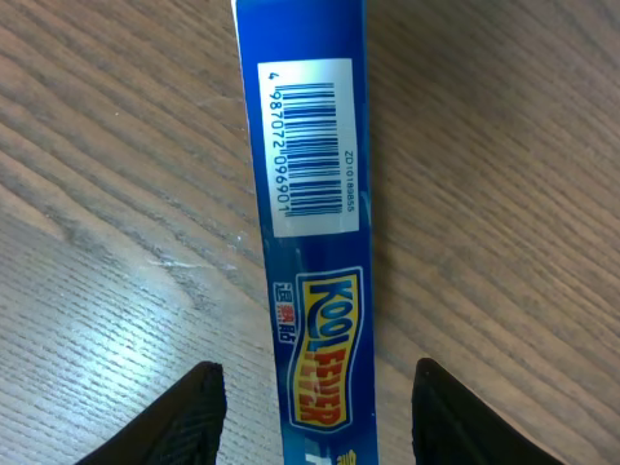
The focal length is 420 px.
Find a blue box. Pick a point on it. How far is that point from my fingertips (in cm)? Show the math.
Where the fingertips would meet: at (305, 382), depth ≈ 9.5 cm
Blue box: at (300, 34), depth ≈ 7.9 cm
Ahead = object depth - fingertip depth = 7.9 - 9.5 = -1.6 cm
Right of the fingertips ≈ -0.1 cm
Down from the fingertips ≈ -7.1 cm
Straight-line distance = √(ahead² + right² + down²) = √((-1.6)² + (-0.1)² + (-7.1)²) = 7.3 cm
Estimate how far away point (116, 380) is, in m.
0.190
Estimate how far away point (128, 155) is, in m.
0.178
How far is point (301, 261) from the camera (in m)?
0.083
